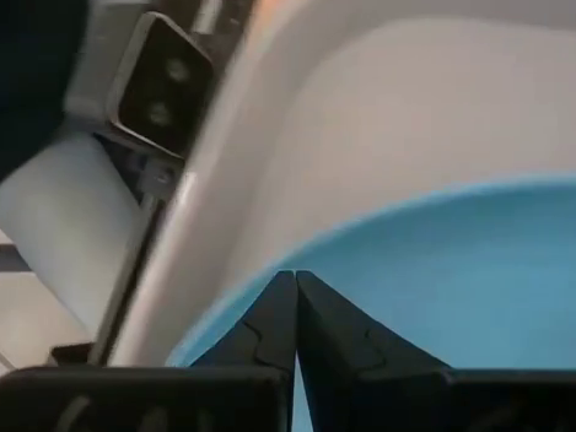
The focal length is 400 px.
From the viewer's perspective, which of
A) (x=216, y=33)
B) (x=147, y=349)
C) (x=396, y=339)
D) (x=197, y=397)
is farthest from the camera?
(x=216, y=33)

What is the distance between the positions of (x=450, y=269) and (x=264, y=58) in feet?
0.32

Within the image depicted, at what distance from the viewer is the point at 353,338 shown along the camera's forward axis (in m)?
0.07

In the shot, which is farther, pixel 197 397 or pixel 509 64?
pixel 509 64

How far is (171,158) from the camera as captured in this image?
0.16 m

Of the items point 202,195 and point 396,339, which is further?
point 202,195

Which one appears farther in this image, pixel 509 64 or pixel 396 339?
pixel 509 64

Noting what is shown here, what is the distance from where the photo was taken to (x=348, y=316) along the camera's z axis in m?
0.08

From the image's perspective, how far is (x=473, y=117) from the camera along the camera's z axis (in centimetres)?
13.6

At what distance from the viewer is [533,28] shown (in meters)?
0.13

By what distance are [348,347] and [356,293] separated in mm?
61

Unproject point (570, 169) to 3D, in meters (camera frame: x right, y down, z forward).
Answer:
(0.083, -0.014, 0.124)

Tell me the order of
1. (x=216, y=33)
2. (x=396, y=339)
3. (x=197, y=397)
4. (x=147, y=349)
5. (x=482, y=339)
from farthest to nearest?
(x=216, y=33)
(x=147, y=349)
(x=482, y=339)
(x=396, y=339)
(x=197, y=397)

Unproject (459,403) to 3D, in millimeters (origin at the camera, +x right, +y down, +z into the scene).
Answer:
(15, 17, 37)

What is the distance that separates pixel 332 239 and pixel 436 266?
34mm

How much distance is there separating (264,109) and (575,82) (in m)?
0.10

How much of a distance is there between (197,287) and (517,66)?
0.434 ft

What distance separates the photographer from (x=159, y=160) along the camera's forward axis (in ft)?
0.51

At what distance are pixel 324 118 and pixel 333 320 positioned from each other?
3.84 inches

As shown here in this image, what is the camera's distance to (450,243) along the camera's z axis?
121 millimetres

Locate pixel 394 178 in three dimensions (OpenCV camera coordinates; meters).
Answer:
(0.037, -0.013, 0.142)

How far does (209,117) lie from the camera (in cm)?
15.1

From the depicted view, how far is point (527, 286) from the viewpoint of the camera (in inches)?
4.60
